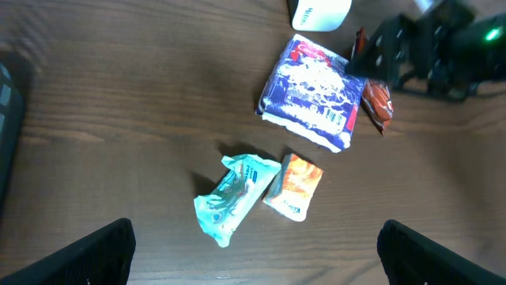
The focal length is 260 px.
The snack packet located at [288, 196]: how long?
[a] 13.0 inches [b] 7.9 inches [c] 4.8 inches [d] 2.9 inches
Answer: [d]
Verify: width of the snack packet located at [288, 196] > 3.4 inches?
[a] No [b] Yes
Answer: [a]
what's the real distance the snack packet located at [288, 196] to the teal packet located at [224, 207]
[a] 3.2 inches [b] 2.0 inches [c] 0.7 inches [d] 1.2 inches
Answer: [a]
